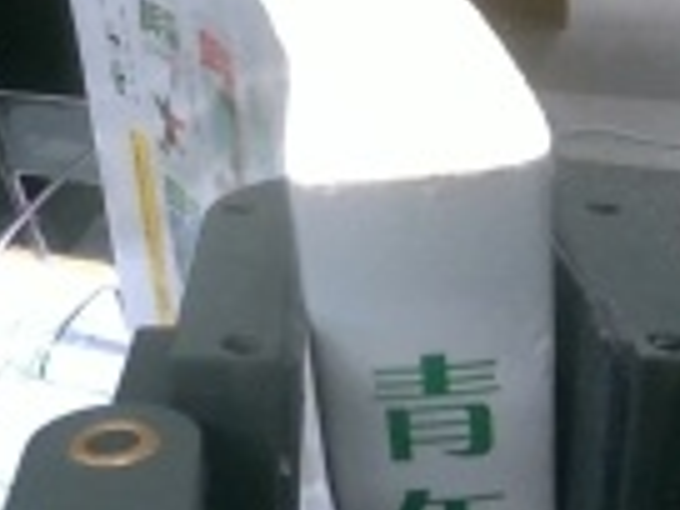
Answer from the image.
is the spot at (617, 62) behind the spot at (82, 347) depth-wise
(yes/no)

Yes.

Estimate, in the real 3D scene, the distance from the spot at (622, 127) to the spot at (257, 272).

Roughly 172.3 centimeters.

Is it the case that the spot at (257, 272) is closer to the camera than the spot at (622, 127)? (yes/no)

Yes.

